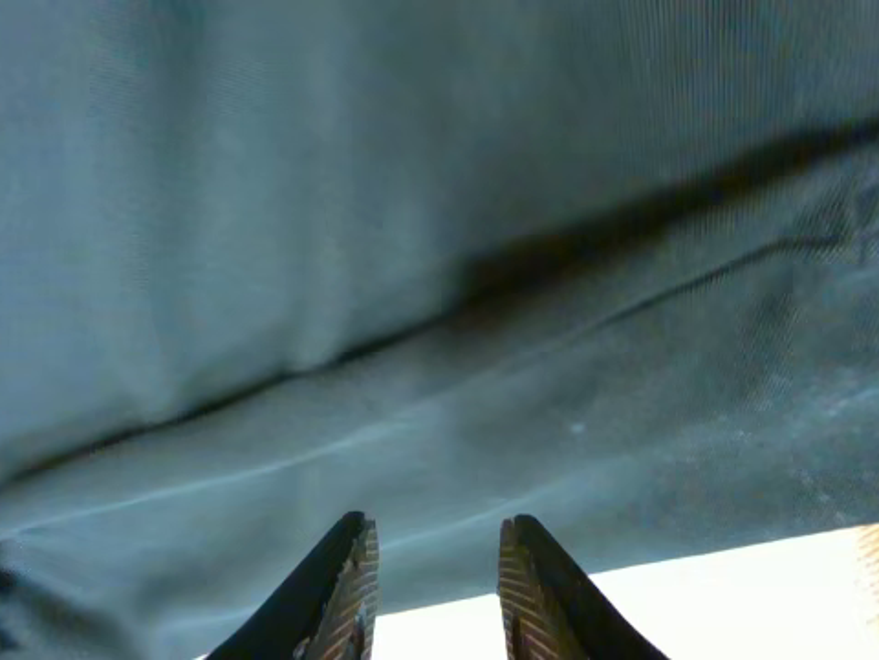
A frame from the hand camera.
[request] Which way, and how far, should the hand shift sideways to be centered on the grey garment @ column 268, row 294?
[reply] 4.5 centimeters left.
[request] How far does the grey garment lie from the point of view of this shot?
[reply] 15.9 centimeters.
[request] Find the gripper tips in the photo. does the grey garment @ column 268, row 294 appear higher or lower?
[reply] Higher.
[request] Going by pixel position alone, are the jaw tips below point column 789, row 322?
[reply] Yes.
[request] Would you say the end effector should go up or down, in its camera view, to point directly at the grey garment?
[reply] Up.
